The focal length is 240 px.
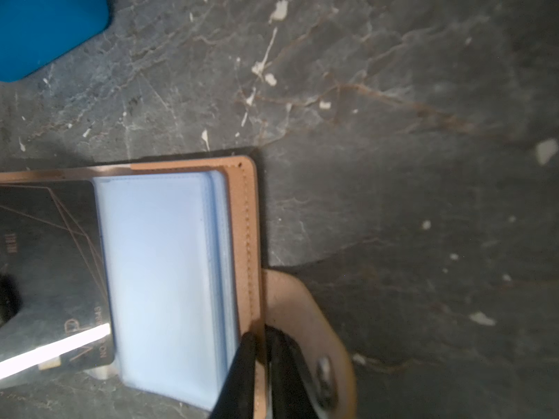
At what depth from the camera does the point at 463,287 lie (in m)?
0.077

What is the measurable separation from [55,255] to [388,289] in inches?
5.48

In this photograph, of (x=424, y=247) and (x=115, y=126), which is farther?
(x=115, y=126)

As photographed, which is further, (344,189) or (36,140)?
(36,140)

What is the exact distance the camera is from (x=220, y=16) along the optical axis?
8.4 centimetres

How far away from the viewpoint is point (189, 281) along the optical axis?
0.091 m

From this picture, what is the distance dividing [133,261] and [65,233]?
1.37 inches

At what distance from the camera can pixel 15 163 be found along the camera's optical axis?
0.127m

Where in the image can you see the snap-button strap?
(306, 326)

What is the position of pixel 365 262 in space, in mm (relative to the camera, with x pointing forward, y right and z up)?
(83, 29, -17)

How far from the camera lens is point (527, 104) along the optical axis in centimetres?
6.7

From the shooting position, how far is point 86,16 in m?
0.089

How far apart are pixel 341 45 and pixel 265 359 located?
10.9 cm

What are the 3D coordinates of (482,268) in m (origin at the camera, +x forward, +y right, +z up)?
(0.075, 0.061, -0.017)

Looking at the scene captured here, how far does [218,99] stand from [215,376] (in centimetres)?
10.4

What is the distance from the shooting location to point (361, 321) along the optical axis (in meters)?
0.086

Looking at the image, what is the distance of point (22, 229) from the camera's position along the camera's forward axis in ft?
0.317
